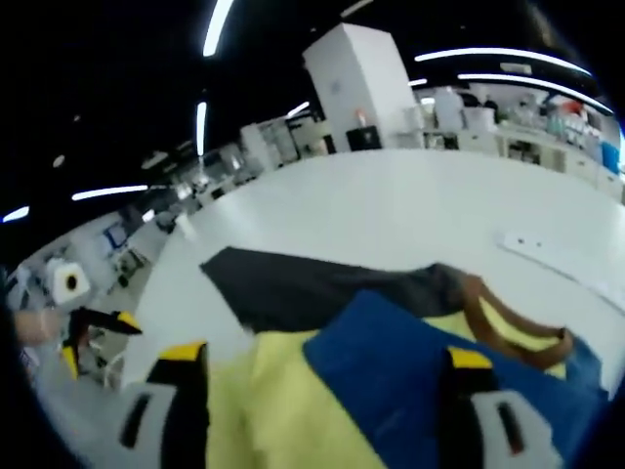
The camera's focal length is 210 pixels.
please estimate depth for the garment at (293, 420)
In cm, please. ~10.9cm
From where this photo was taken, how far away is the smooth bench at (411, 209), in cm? ~33.0cm
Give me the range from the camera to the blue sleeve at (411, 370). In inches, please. ~4.6in
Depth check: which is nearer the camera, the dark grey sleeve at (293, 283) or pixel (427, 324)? Pixel (427, 324)
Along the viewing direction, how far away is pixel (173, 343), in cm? ~21.4cm
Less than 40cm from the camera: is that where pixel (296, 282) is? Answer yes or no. Yes
